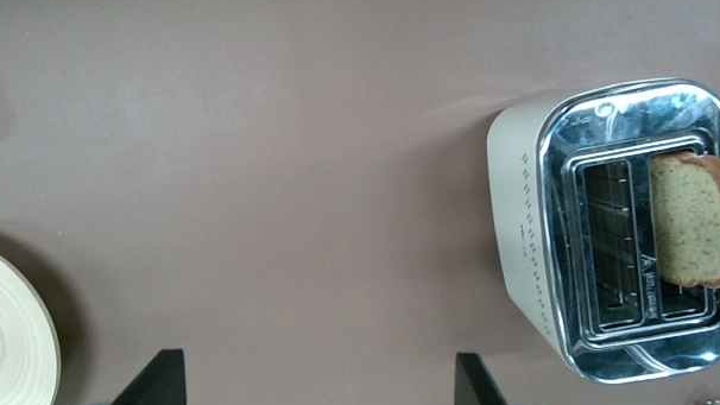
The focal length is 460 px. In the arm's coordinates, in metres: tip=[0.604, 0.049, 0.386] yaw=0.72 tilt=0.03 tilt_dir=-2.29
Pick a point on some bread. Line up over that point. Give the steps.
Bread: pixel (690, 184)
Spot straight below the gripper: (352, 206)
Gap right in the picture: about 0.262 m
Gap up in the picture: about 0.043 m
Picture right, in the arm's axes = (cos(yaw), sin(yaw)) = (cos(0.72), sin(0.72)) = (0.752, 0.659)
Picture up, in the arm's axes = (-sin(yaw), cos(yaw)) = (-0.659, 0.752)
Move = gap right * picture right + gap up * picture up = 0.262 * (0.752, 0.659) + 0.043 * (-0.659, 0.752) = (0.169, 0.205) m
Goal = tip + move = (0.604, 0.049) + (0.169, 0.205) = (0.773, 0.254) m
Length of the move = sqrt(0.169^2 + 0.205^2) = 0.266 m
Lined up before moving (within 0.02 m)? 0.266 >= 0.02, so no
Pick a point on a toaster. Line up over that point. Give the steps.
Toaster: pixel (569, 157)
Spot straight below the gripper: (352, 206)
Gap right in the picture: about 0.175 m
Gap up in the picture: about 0.063 m
Picture right, in the arm's axes = (cos(yaw), sin(yaw)) = (cos(0.72), sin(0.72)) = (0.752, 0.659)
Picture up, in the arm's axes = (-sin(yaw), cos(yaw)) = (-0.659, 0.752)
Move = gap right * picture right + gap up * picture up = 0.175 * (0.752, 0.659) + 0.063 * (-0.659, 0.752) = (0.090, 0.163) m
Goal = tip + move = (0.604, 0.049) + (0.090, 0.163) = (0.694, 0.212) m
Length of the move = sqrt(0.090^2 + 0.163^2) = 0.186 m
Lined up before moving (within 0.02 m)? 0.186 >= 0.02, so no
